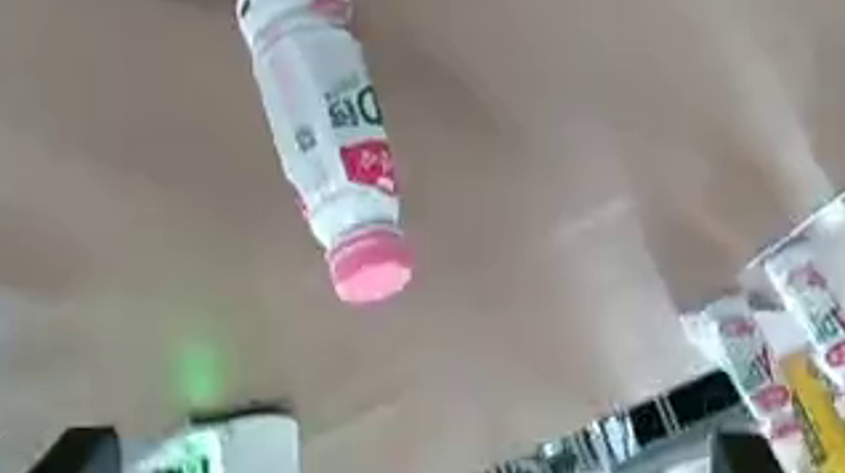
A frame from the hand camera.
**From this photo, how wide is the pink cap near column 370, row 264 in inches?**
about 1.6 in

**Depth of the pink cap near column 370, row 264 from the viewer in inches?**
about 20.0 in

